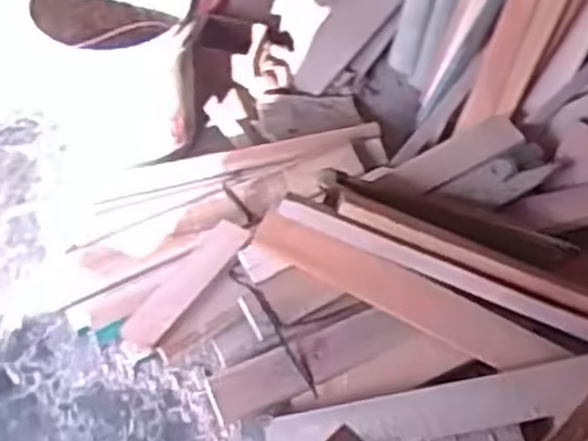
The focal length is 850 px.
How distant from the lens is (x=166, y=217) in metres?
1.69

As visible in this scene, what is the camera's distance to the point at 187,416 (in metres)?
1.51

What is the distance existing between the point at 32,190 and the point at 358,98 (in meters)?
0.74

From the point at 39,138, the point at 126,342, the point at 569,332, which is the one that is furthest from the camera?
the point at 39,138

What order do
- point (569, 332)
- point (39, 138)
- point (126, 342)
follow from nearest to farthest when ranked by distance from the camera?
1. point (569, 332)
2. point (126, 342)
3. point (39, 138)

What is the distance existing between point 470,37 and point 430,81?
15.0 cm

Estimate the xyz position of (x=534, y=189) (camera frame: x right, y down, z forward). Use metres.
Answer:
(0.469, -0.060, 1.627)

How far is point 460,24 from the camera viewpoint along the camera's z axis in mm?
1880

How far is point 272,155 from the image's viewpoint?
5.767 feet

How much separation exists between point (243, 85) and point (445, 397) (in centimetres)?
93.0

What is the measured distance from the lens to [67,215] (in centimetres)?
177.0

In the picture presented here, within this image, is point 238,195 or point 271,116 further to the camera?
point 271,116

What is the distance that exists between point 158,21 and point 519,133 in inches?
29.12

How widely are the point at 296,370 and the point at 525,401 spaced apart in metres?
0.39

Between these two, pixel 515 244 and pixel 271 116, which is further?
pixel 271 116

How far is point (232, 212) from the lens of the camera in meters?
1.66

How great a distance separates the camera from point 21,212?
5.784 ft

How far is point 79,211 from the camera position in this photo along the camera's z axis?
5.794 feet

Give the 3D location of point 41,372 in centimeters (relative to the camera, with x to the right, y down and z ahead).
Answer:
(-43.3, 25.9, 154.9)

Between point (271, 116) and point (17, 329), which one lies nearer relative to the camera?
point (17, 329)

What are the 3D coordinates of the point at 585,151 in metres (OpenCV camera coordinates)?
(0.582, -0.137, 1.650)

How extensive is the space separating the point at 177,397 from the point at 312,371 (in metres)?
0.24

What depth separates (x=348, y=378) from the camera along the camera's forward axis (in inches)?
58.29
